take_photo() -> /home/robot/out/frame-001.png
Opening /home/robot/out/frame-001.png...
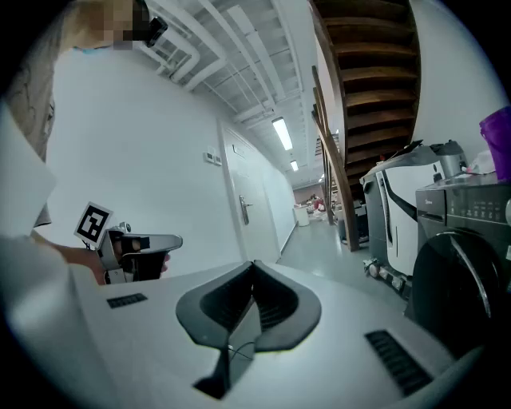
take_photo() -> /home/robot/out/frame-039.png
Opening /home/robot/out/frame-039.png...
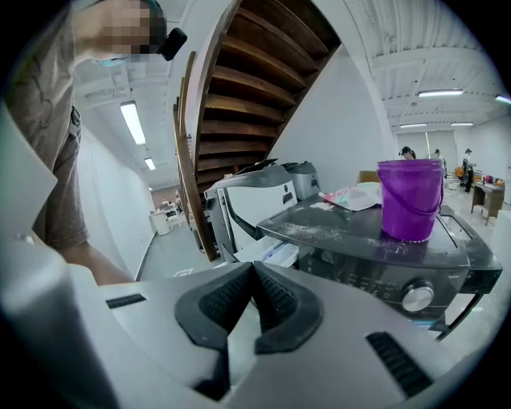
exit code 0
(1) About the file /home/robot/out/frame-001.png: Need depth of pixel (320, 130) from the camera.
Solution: 159 centimeters.
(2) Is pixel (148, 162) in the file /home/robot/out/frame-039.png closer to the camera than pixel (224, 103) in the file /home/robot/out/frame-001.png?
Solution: No.
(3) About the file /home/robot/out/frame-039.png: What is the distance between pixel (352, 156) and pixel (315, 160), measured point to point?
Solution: 44 centimeters.
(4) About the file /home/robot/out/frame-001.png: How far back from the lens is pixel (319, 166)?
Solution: 407 centimeters.
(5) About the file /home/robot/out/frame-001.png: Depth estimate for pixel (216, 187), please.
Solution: 103 centimeters.
